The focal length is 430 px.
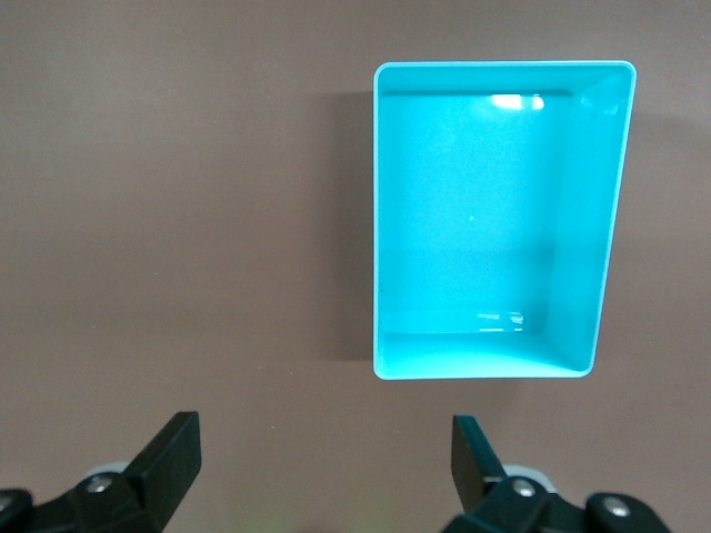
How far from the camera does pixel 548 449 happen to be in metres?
0.616

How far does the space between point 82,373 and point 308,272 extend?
13.63 inches

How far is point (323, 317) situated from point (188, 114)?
0.963 feet

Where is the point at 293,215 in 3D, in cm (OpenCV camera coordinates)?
(-7.9, -6.4, 52.7)

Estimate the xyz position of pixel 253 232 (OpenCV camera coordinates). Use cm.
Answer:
(-12.9, -4.4, 53.3)

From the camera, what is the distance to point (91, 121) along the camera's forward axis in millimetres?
498

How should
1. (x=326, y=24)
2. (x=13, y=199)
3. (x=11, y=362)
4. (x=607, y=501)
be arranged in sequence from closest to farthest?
(x=607, y=501)
(x=326, y=24)
(x=13, y=199)
(x=11, y=362)

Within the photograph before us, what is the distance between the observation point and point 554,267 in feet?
1.765

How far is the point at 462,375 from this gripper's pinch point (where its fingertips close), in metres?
0.330

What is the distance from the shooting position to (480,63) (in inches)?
15.47

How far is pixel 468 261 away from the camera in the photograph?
0.543 metres

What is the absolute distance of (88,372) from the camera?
584mm

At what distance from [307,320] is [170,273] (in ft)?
0.604

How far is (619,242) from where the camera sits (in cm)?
53.6

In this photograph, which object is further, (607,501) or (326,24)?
(326,24)

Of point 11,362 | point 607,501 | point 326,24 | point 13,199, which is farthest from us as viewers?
point 11,362

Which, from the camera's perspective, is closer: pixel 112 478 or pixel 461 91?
pixel 112 478

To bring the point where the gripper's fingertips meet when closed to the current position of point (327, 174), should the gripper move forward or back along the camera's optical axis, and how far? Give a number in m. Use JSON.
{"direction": "forward", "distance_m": 0.350}

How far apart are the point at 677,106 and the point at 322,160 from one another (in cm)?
41.6

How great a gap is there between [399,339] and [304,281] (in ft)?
0.466

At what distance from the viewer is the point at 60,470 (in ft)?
2.056

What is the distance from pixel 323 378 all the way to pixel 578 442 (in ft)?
1.241

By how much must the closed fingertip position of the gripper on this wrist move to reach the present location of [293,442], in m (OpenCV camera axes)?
(-0.081, 0.190, 0.449)

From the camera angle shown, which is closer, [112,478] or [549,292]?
[112,478]

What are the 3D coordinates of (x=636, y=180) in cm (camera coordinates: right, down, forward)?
(33.6, -10.7, 51.6)

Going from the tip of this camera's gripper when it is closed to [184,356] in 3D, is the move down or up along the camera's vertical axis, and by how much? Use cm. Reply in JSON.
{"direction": "down", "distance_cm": 6.0}

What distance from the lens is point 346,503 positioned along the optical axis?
64.2 centimetres
